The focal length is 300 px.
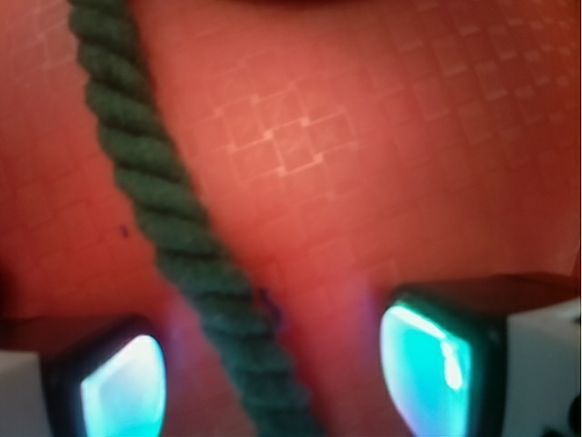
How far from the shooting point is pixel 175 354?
0.07 metres

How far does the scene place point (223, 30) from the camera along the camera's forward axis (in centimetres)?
6.4

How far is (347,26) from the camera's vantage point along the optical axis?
67mm

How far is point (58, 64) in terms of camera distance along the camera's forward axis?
0.205 feet

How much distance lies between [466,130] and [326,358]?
6.2cm

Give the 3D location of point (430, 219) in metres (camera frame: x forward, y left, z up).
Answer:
(0.067, -0.035, 0.001)

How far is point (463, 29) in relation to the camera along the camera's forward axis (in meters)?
0.07

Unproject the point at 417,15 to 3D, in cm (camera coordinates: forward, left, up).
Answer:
(6.8, -3.4, 5.0)

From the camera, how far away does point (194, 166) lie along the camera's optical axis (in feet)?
0.21

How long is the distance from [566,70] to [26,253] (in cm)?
14.5

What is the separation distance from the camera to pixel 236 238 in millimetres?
64

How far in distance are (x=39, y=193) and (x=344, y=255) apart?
0.225 feet

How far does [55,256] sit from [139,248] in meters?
0.02

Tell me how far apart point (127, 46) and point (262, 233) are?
49mm

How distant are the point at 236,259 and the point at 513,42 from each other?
0.09 m

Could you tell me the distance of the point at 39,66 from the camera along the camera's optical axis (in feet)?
0.20

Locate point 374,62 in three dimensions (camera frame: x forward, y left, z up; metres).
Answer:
(0.067, -0.022, 0.037)

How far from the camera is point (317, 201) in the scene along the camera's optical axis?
0.215 ft
